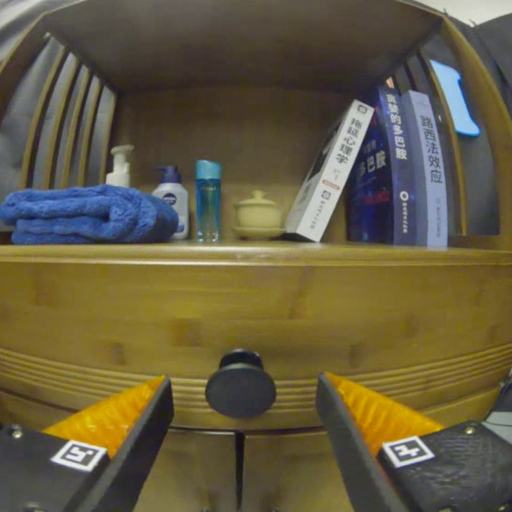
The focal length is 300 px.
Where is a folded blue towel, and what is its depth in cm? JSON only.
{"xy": [82, 215], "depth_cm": 23.7}
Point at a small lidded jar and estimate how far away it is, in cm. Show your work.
Position in the image: (259, 213)
Endpoints: (234, 215), (282, 215)
Apparent span = 282 − 234 = 48 px
True span ≈ 7.2 cm
Distance from the camera = focal length × true span / apparent span = 300 × 7.2 / 48 = 45.0 cm
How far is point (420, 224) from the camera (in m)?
0.331
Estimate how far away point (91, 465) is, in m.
0.057
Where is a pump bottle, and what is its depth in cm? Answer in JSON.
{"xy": [121, 167], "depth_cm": 45.3}
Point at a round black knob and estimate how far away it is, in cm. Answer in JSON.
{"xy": [241, 385], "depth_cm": 14.7}
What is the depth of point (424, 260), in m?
0.179
